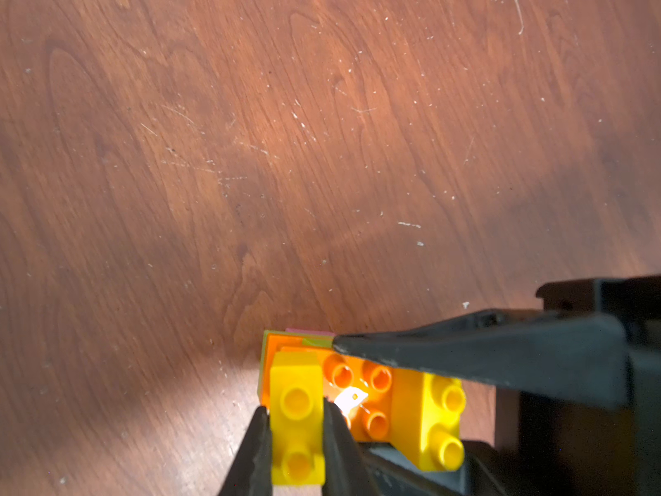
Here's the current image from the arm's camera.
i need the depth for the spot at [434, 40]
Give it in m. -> The depth is 0.236 m.
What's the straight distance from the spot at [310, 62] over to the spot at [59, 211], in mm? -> 174 mm or so.
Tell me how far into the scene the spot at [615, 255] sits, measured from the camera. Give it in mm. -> Its depth is about 286 mm.
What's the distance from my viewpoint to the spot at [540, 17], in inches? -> The spot at [540, 17] sits about 11.2 in away.
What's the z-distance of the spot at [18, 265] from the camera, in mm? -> It's 121 mm away.
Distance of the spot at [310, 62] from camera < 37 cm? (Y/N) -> Y.
